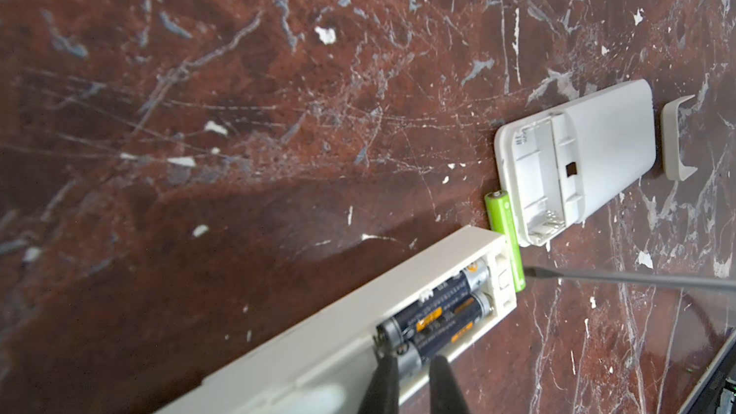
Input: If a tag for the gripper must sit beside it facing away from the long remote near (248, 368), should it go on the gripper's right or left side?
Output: right
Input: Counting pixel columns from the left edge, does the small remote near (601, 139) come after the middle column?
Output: yes
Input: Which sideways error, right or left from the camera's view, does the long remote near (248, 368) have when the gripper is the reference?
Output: left
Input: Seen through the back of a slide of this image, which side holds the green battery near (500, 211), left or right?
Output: left
